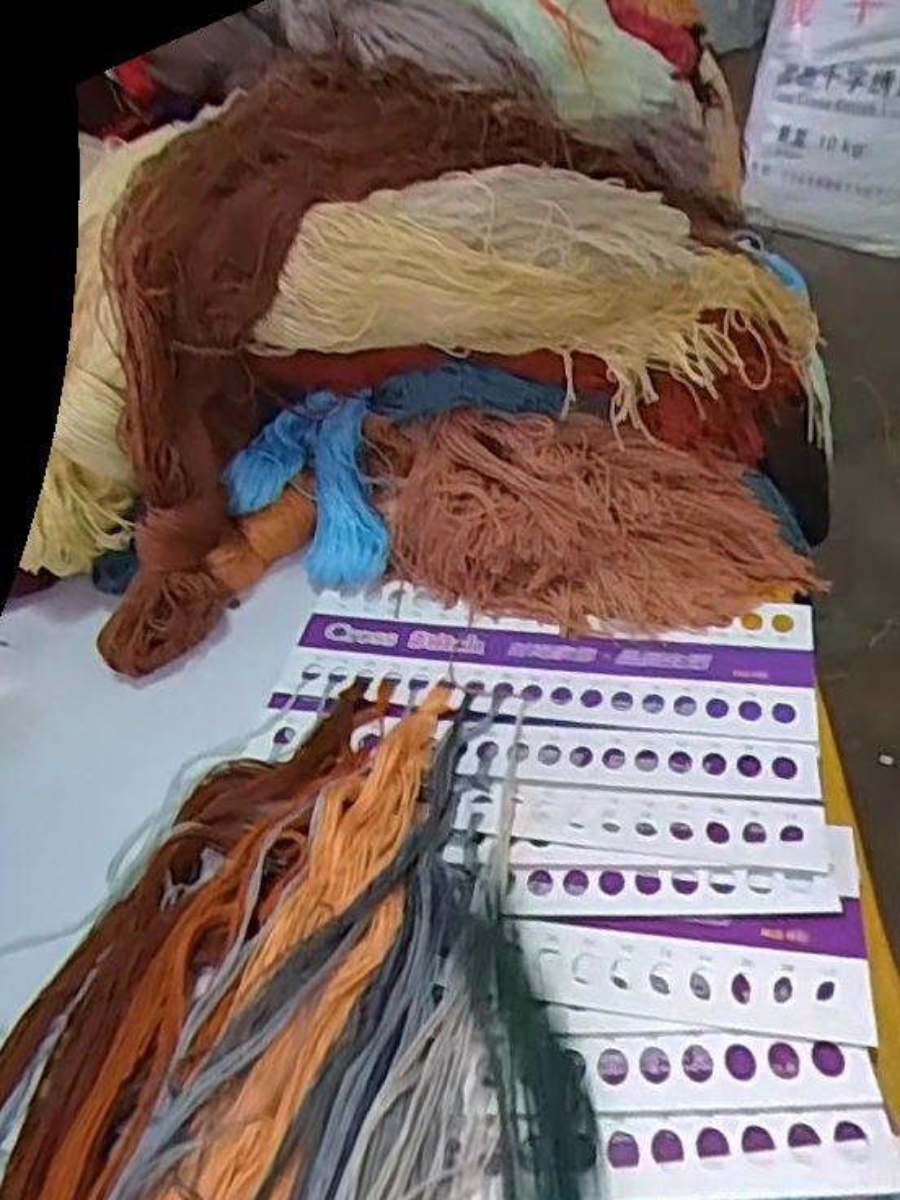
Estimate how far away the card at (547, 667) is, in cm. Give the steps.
Opposite edges: (292, 653), (816, 674)
True size: about 24.4 cm
Size in pixels = sqrt((816 - 292)^2 + (674 - 653)^2) = 524 px
Focal length: about 940 px
Distance from the camera = focal length * true size / size in pixels = 940 * 24.4 / 524 = 43.8 cm
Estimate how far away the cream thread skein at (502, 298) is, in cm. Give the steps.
Opposite edges: (294, 240), (819, 342)
True size: about 24.9 cm
Size in pixels = sqrt((819 - 294)^2 + (342 - 240)^2) = 535 px
Distance from the camera = focal length * true size / size in pixels = 940 * 24.9 / 535 = 43.7 cm
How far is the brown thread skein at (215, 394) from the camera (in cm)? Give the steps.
Opposite edges: (110, 664), (644, 155)
True size: about 35.3 cm
Size in pixels = sqrt((644 - 110)^2 + (664 - 155)^2) = 738 px
Distance from the camera = focal length * true size / size in pixels = 940 * 35.3 / 738 = 45.0 cm
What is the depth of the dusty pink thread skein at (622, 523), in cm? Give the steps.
Opposite edges: (389, 569), (822, 581)
True size: about 21.0 cm
Size in pixels = sqrt((822 - 389)^2 + (581 - 569)^2) = 433 px
Distance from the camera = focal length * true size / size in pixels = 940 * 21.0 / 433 = 45.6 cm
